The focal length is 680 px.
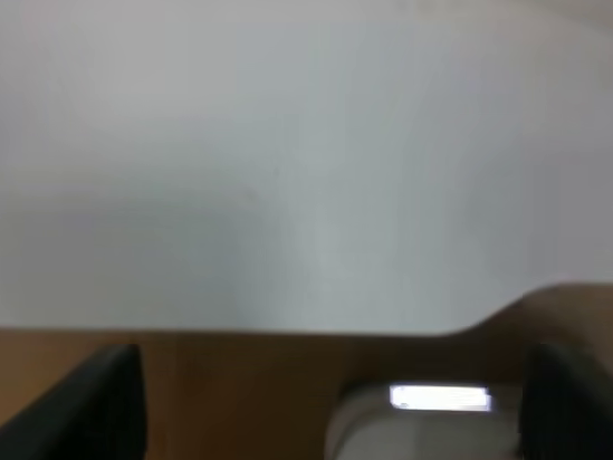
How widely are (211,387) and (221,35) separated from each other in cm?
16.0

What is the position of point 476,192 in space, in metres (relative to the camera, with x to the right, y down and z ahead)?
(0.077, -0.017, 0.307)

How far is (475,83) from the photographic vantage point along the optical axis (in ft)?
1.006

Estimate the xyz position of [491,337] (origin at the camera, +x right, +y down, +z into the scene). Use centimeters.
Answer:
(8.3, 4.8, 30.8)

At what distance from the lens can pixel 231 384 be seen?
12.19 inches

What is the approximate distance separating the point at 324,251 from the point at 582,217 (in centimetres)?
11.7

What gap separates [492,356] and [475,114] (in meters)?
0.109

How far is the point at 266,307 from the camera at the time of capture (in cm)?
30.9

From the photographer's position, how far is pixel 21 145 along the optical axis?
31.0 cm

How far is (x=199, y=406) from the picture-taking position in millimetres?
310

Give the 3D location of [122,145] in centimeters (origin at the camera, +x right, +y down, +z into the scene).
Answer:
(-8.4, -3.8, 30.9)

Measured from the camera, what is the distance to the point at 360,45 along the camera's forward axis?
0.307 m

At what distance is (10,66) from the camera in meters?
0.309

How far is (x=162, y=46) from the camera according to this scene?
1.009ft

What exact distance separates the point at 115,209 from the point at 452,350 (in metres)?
0.165

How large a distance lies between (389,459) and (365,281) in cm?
7.7

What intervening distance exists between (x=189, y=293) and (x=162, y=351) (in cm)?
2.9

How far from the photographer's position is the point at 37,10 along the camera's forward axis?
308mm
